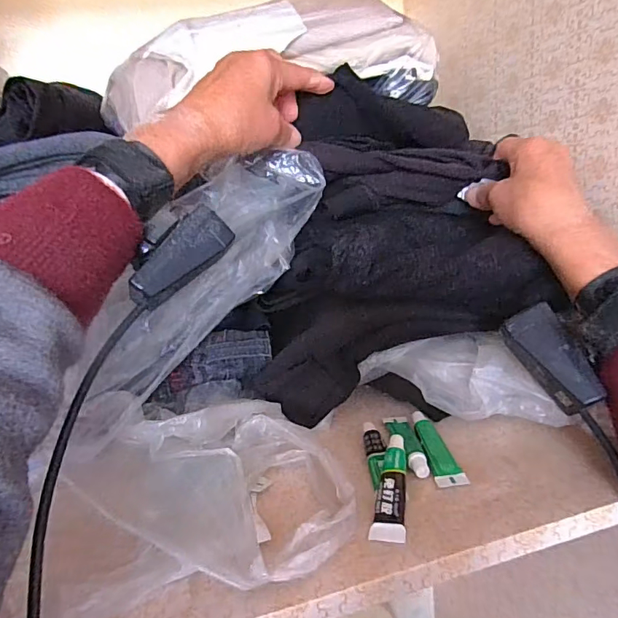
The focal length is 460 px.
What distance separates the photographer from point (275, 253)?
1.205ft

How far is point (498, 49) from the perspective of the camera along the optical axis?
0.478m

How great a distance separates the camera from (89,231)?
219mm

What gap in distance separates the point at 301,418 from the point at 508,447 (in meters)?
0.144

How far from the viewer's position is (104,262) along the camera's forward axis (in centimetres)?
22.7

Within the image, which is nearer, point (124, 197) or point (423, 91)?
point (124, 197)

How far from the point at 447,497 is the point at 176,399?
198mm

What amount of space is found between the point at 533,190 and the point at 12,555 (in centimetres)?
35.5

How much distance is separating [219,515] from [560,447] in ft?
0.730

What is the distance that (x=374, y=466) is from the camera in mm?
300

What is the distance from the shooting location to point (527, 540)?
24.3 cm

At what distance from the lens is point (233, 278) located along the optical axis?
0.340m

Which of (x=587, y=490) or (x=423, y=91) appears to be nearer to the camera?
(x=587, y=490)

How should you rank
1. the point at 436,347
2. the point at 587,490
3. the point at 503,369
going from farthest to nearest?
the point at 436,347
the point at 503,369
the point at 587,490

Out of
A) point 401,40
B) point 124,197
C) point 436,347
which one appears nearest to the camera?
point 124,197

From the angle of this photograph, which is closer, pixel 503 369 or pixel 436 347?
pixel 503 369

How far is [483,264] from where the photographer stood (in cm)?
33.4

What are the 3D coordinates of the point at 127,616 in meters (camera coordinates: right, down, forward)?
(-0.086, 0.146, 0.218)

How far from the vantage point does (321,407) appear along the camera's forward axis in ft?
1.138

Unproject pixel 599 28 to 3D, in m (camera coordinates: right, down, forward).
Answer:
(0.228, -0.221, 0.363)

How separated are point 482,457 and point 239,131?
0.268m

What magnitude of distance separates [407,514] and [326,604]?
0.221 feet

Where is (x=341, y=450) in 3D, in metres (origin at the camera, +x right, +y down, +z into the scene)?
(0.023, 0.101, 0.328)
